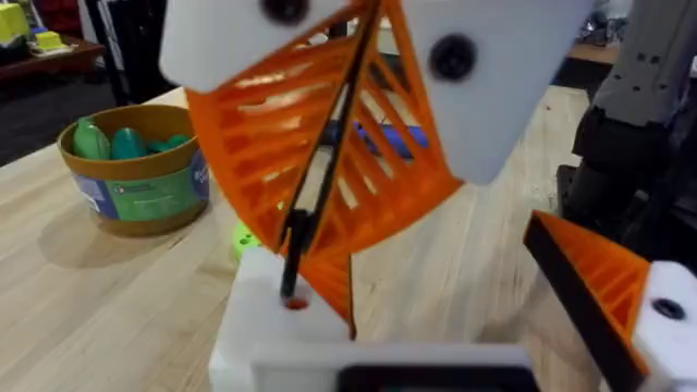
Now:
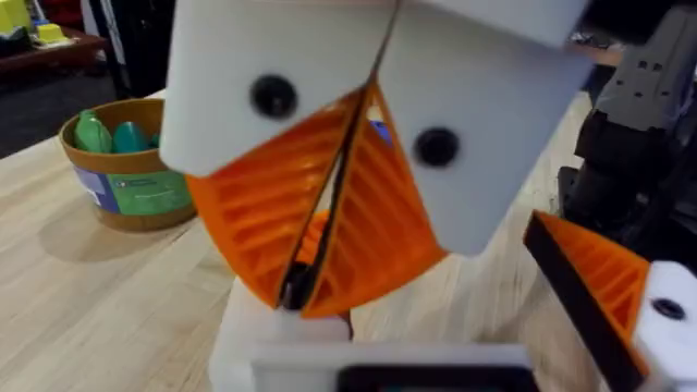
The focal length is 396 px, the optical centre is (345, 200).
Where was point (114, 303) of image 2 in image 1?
[115, 309]
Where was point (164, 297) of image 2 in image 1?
[165, 302]
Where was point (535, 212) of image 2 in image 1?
[534, 212]
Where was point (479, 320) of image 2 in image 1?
[479, 320]
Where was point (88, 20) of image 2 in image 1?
[87, 27]
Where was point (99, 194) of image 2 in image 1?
[98, 200]
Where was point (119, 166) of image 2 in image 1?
[118, 172]
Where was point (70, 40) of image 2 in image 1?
[68, 48]
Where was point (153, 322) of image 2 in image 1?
[153, 328]
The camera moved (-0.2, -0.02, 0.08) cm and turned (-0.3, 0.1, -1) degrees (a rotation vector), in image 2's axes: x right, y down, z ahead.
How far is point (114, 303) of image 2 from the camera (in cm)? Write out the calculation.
In image 1: (115, 309)
Lens distortion: small
With the camera's turn undone = (115, 309) rotated by (0.3, -0.1, 1) degrees = (113, 303)
Disparity in x = 113 - 114 = -1 px, too small to triangulate
Estimated depth ≈ 34.7 cm
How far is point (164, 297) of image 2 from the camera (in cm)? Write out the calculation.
In image 1: (165, 302)
Lens distortion: small
With the camera's turn undone = (165, 302) rotated by (0.3, -0.1, 1) degrees = (163, 297)
Disparity in x = 163 - 164 = -1 px, too small to triangulate
Estimated depth ≈ 35.5 cm
